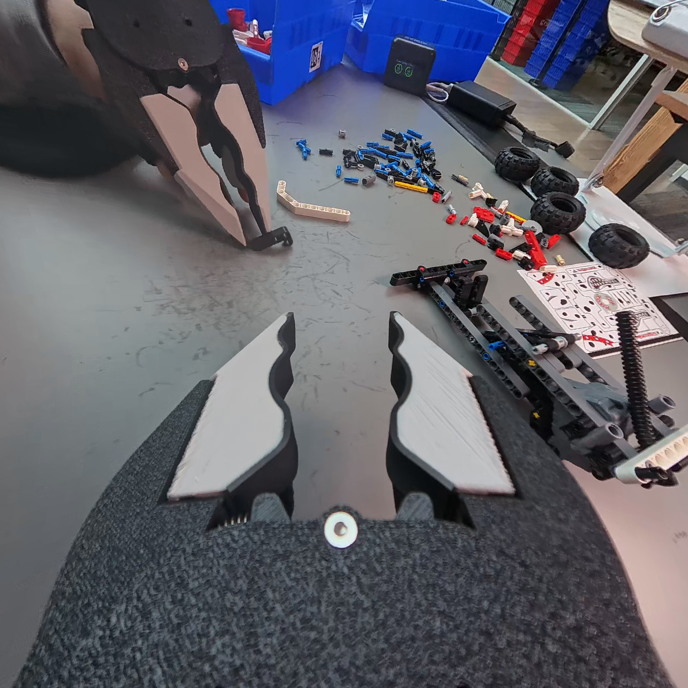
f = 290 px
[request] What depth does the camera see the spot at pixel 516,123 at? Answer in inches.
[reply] 19.6 inches
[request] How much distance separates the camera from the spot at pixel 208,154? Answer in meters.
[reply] 0.303 meters
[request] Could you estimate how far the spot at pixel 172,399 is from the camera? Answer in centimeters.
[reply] 16.7 centimeters
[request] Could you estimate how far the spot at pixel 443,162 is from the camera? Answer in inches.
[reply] 15.5 inches
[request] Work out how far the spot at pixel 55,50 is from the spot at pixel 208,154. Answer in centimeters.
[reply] 12.1 centimeters
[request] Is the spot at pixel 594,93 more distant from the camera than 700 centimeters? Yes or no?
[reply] no
